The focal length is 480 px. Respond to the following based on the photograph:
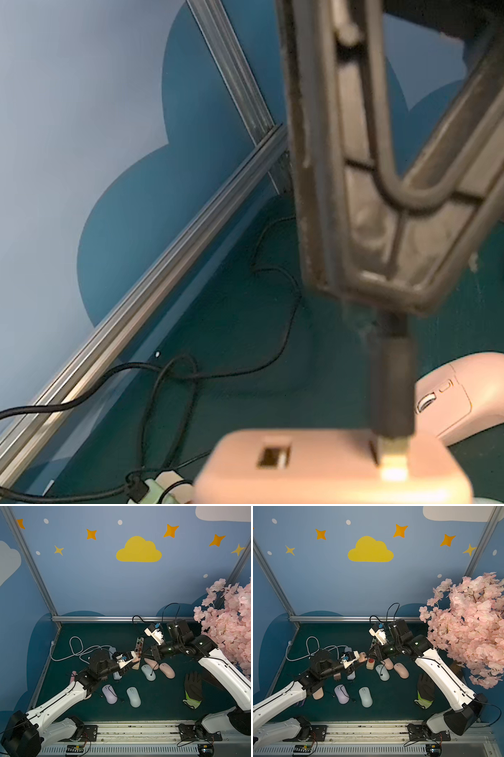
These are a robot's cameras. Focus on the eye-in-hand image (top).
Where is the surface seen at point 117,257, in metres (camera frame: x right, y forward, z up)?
(-0.156, 0.620, -0.007)

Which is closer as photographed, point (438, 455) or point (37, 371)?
point (438, 455)

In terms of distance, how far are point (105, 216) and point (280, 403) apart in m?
0.297

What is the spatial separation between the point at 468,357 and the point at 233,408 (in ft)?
0.804

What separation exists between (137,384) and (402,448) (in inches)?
22.75

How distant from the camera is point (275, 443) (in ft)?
0.263

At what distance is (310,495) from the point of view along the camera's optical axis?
0.067 metres

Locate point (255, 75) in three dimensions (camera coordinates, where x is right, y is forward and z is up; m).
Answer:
(0.011, 0.750, 0.253)

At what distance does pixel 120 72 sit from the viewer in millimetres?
623

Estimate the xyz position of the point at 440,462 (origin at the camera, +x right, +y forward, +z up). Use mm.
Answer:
(29, 71, -30)

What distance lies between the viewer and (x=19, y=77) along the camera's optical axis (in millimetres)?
540

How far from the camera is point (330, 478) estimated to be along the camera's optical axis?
0.069 m

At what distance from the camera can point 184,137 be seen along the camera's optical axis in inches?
27.23

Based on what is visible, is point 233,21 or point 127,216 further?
point 233,21

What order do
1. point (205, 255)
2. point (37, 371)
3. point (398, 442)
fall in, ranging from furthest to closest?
1. point (205, 255)
2. point (37, 371)
3. point (398, 442)

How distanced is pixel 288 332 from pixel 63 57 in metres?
0.381

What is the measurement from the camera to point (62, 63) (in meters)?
0.571

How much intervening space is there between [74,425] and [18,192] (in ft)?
0.792

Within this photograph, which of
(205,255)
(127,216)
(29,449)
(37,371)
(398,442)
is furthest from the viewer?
(205,255)

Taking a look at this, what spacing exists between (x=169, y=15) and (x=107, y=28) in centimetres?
9.9

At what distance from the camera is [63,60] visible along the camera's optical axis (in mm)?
571

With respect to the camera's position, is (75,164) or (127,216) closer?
(75,164)

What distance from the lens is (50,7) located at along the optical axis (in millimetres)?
561
